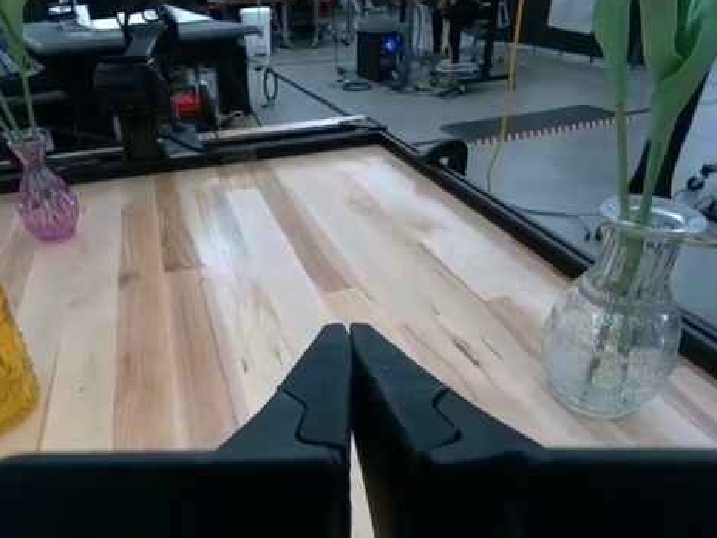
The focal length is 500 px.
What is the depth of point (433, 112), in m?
4.20
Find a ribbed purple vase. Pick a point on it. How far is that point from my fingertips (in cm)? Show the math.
Where the fingertips would meet: pixel (349, 349), depth ≈ 10.9 cm
Ribbed purple vase: pixel (48, 207), depth ≈ 53.7 cm
Ahead = object depth − fingertip depth = 53.7 − 10.9 = 42.8 cm
Right of the fingertips ≈ -28.2 cm
Down from the fingertips ≈ -7.9 cm
Distance = √(ahead² + right² + down²) = √(42.8² + (-28.2)² + (-7.9)²) = 51.9 cm
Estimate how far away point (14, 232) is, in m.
0.58
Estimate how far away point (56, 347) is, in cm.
40.0
